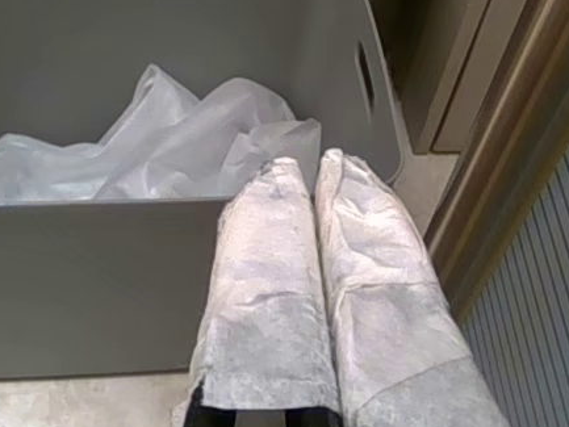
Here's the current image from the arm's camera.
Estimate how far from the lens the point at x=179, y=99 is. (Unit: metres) 0.757 metres
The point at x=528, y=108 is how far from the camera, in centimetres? 29.5 centimetres
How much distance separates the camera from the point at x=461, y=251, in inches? 14.4 inches
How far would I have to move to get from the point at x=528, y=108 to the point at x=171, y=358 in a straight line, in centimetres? 50.6 centimetres
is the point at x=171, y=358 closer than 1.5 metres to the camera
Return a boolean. true
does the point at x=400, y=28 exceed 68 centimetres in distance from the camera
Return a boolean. true
